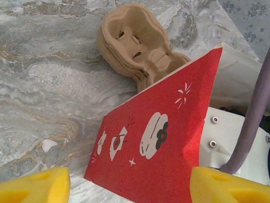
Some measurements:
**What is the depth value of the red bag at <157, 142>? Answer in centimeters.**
15.4

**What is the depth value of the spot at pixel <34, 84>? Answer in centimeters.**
33.2

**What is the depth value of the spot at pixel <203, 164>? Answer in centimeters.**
14.6

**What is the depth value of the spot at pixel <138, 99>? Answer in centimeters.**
22.3

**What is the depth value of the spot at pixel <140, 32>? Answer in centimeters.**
37.8

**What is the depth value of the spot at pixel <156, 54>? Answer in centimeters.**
34.7

